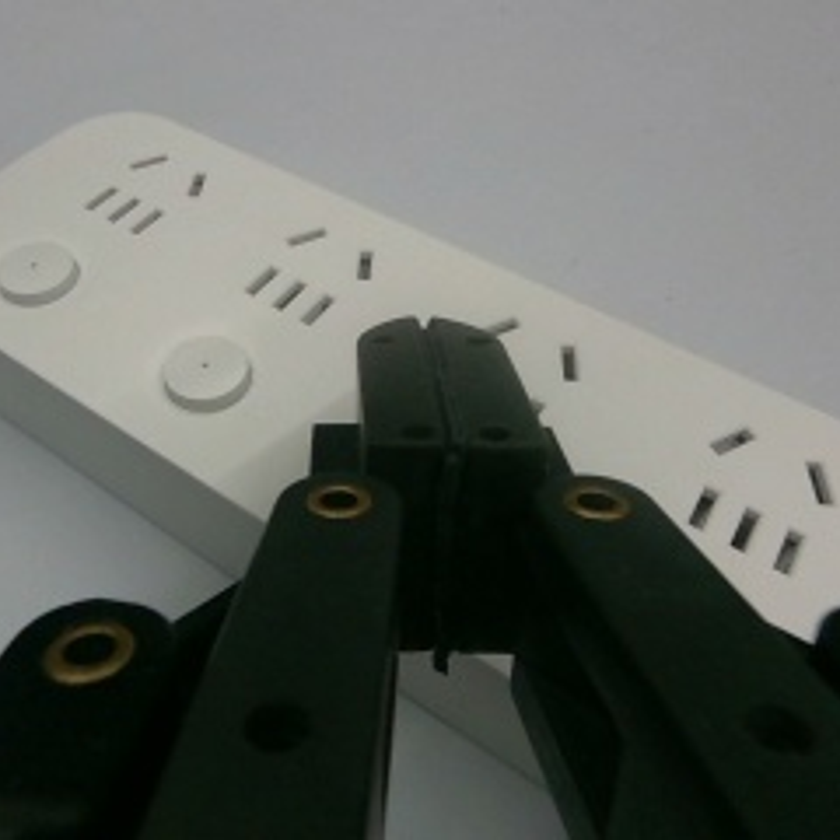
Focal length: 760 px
Q: Between the power strip and the image centre, which has the larger pixel x-coordinate, the centre or the object?
A: The centre
Q: From the viewpoint of someone looking back toward the camera, is the power strip on their right or left?
A: Right
Q: If this photo were printed and then turned round through a half circle, which side would the round switch button near (40, 271) be on, right or left?
A: Right
